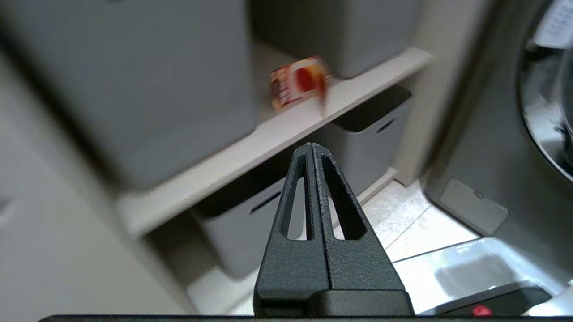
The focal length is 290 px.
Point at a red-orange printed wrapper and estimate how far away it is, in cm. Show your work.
Pixel: (299, 84)
Edges: (295, 62), (301, 101)
Span in pixels = √((301 - 295)² + (101 - 62)²) = 39 px
Actual span ≈ 8.0 cm
Distance from the camera = focal length · actual span / span in pixels = 290 · 8.0 / 39 = 59.5 cm
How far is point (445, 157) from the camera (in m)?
0.814
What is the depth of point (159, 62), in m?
0.341
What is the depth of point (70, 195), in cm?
30.2
